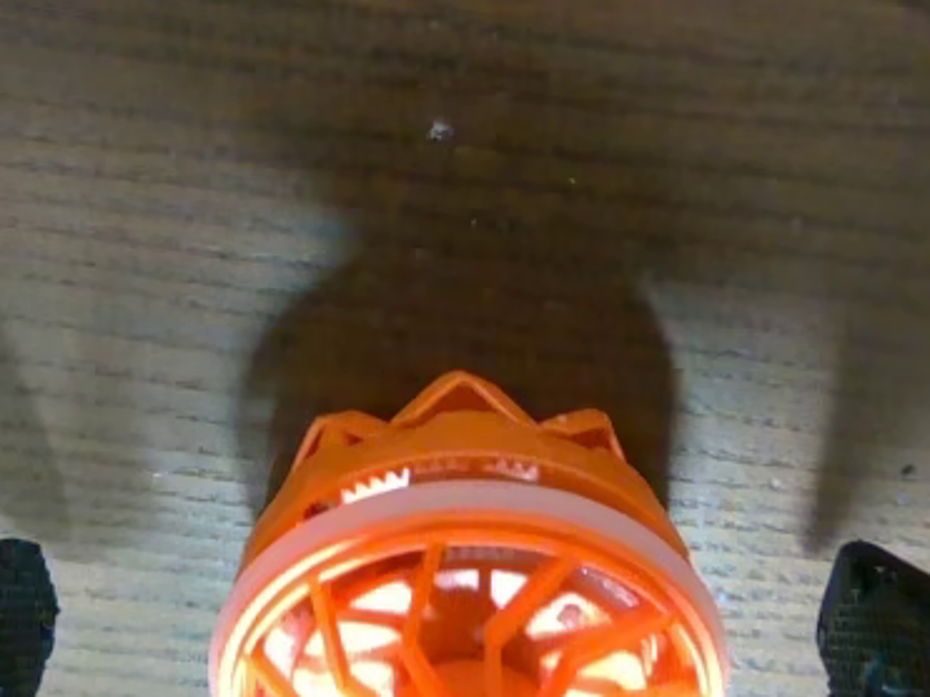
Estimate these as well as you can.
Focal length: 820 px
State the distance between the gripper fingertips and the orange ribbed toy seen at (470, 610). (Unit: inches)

About 0.8 in straight-line.

